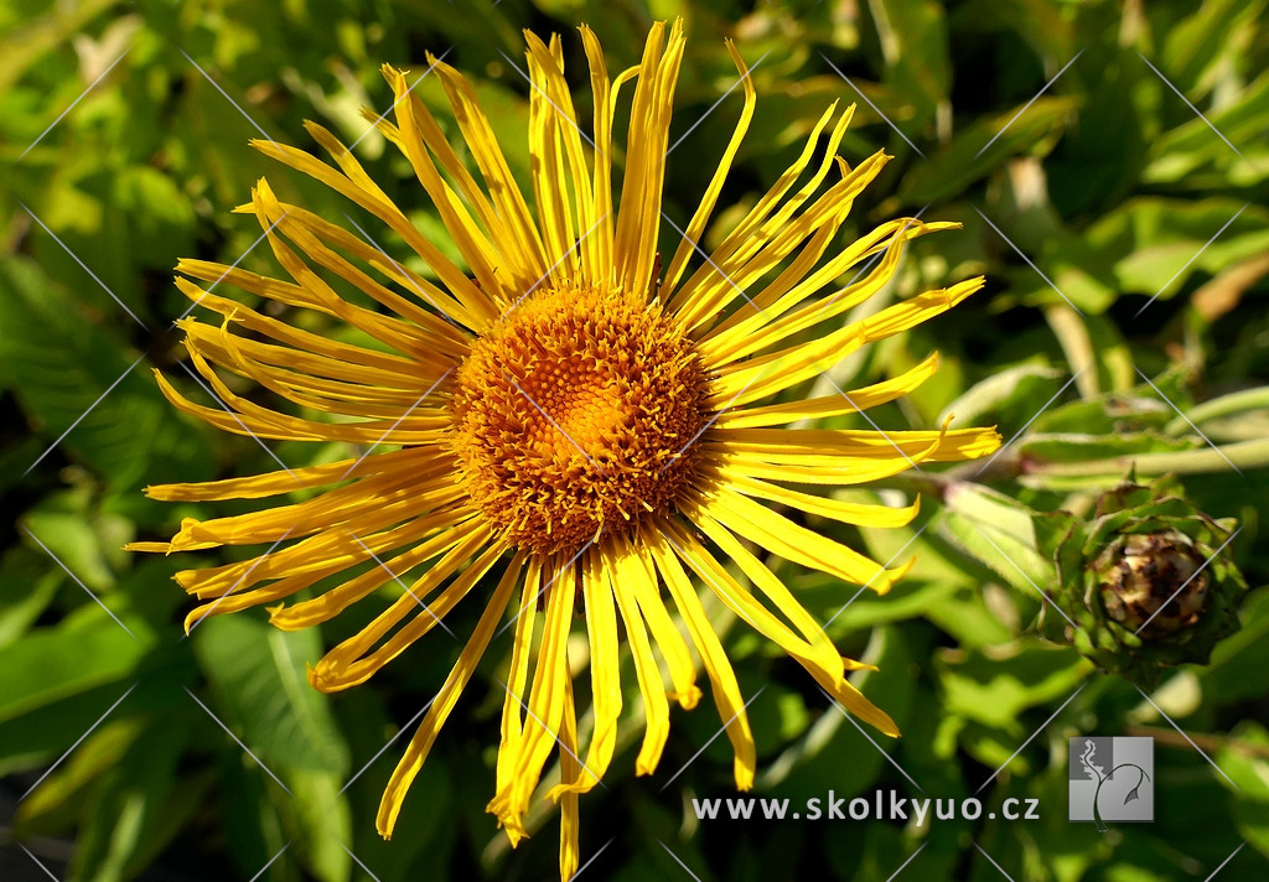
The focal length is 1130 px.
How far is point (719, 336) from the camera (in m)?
0.119
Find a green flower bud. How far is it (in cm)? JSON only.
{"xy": [1141, 581], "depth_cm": 10.1}
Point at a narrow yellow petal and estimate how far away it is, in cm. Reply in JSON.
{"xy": [445, 699], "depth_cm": 11.3}
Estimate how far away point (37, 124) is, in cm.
16.4
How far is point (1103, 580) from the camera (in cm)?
10.3
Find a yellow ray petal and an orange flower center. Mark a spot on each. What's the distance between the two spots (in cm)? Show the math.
Yellow ray petal: at (300, 477), depth: about 11.3 cm
Orange flower center: at (578, 418), depth: about 11.8 cm
Gap in the image plane: about 2.8 cm
Depth gap = 11.8 - 11.3 = 0.5 cm
Total distance = sqrt(gap in the image plane^2 + depth gap^2) = sqrt(2.8^2 + 0.5^2) = 2.8 cm
